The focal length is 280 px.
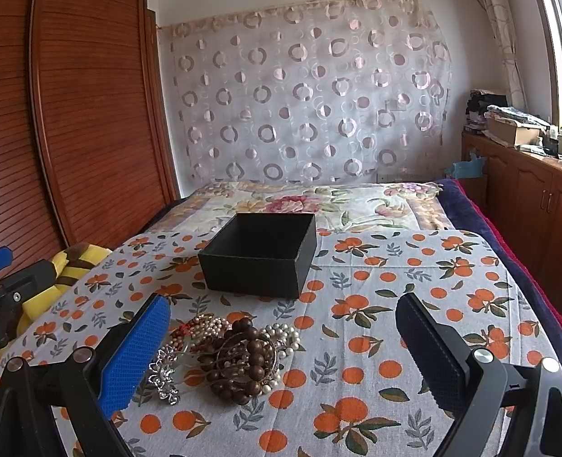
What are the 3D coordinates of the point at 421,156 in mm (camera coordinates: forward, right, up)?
(1963, 1118, 562)

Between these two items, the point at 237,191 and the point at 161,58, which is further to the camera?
the point at 161,58

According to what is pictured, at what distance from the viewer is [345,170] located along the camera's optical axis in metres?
2.177

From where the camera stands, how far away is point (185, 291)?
1.190ft

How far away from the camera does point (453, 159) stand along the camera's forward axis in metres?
1.918

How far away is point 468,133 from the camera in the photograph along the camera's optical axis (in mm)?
1733

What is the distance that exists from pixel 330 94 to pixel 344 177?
2.221ft

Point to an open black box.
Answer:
(259, 255)

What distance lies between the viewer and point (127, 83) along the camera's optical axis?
105.7 centimetres

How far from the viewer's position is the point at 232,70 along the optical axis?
1.964m

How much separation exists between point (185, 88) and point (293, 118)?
977mm

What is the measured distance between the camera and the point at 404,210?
113.1cm

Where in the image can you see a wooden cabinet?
(556, 203)

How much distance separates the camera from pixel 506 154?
4.103ft

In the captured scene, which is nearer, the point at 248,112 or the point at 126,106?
the point at 126,106

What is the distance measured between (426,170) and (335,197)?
1.154m

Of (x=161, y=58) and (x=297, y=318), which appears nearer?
(x=297, y=318)

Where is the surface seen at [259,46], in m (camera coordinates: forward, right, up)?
(1.848, -0.174, 1.420)

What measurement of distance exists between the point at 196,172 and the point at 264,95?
35.85 inches
